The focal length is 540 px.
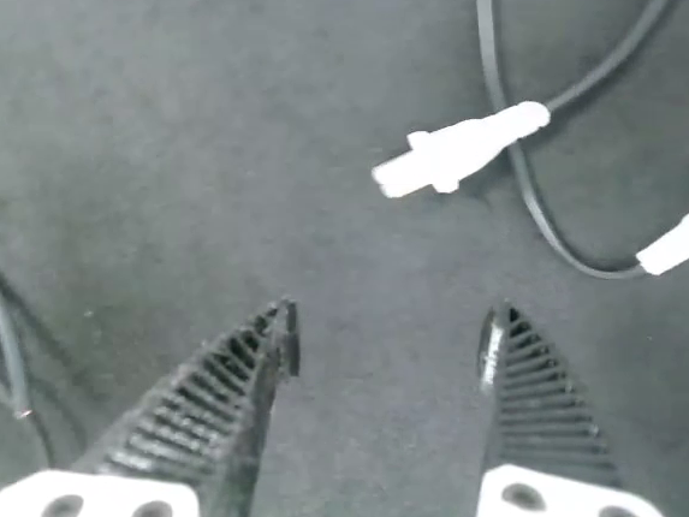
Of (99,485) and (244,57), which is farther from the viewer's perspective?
(244,57)

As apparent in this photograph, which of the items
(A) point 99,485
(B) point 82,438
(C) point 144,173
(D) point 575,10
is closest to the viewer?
(A) point 99,485

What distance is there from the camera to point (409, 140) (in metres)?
0.178

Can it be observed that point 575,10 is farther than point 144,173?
No

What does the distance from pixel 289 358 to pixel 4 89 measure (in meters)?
0.152

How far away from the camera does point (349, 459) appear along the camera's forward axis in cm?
20.3

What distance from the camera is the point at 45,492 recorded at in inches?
2.96

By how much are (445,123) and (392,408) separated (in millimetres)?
101

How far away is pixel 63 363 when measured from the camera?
0.674 ft

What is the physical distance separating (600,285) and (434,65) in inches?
3.55

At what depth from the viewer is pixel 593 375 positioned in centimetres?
18.9

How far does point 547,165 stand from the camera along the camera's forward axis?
176mm

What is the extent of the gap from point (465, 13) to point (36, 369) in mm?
198

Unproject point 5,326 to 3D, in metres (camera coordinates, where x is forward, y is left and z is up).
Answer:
(0.201, 0.125, -0.025)

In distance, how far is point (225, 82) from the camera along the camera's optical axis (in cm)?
18.0

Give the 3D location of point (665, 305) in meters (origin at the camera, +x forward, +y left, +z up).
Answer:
(0.182, -0.105, -0.016)

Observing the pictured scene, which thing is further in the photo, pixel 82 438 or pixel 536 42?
pixel 82 438

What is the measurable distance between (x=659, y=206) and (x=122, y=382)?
0.643 feet

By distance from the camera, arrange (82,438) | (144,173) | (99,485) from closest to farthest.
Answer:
1. (99,485)
2. (144,173)
3. (82,438)

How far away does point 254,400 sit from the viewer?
0.096 m

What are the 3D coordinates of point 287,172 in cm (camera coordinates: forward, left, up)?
(18.4, 1.9, 2.9)

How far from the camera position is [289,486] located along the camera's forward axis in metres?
0.207

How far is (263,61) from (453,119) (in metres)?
0.065
